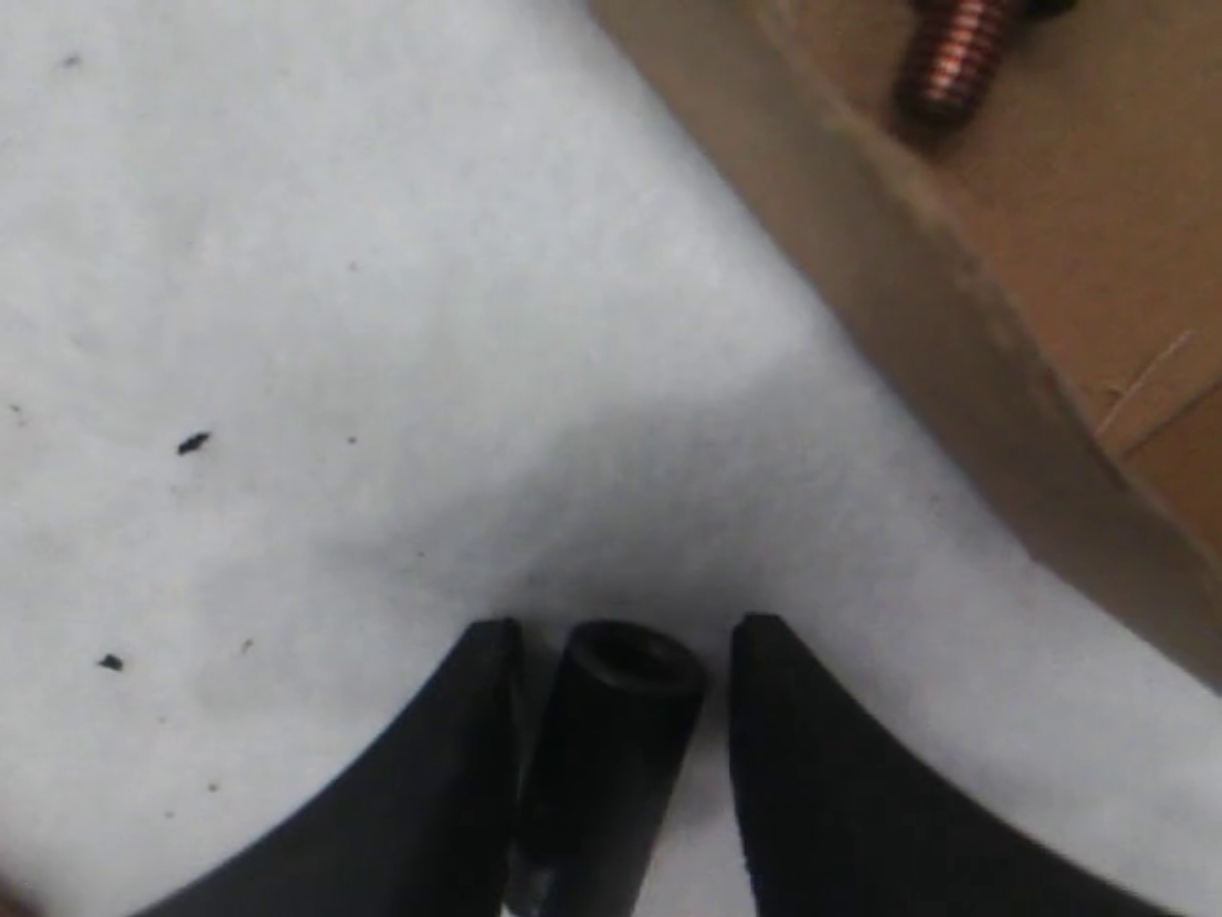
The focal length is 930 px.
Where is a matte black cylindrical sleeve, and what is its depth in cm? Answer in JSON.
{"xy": [621, 715], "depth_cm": 10.3}
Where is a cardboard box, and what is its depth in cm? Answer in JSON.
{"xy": [1020, 262], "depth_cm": 11.9}
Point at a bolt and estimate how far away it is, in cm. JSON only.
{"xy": [961, 39], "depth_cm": 10.1}
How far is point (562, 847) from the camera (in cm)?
10.9
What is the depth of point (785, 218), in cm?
10.3
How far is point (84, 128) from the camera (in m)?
0.11
